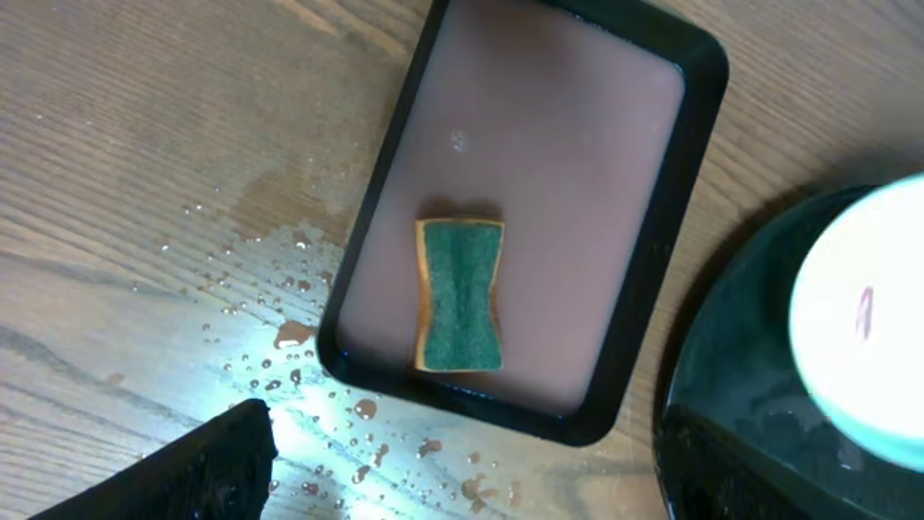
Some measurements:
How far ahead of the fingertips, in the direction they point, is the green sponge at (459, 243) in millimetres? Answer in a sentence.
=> Looking down the gripper's axis, the fingertips are behind the green sponge by 184 mm.
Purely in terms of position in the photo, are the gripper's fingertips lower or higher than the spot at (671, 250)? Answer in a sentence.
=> The gripper's fingertips are lower in the photo.
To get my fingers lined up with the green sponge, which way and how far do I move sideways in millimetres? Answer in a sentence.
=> I need to move sideways to line up with the green sponge, and the move is 3 mm to the left.
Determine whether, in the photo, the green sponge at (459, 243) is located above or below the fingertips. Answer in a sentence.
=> The green sponge at (459, 243) appears above the fingertips in the photo.
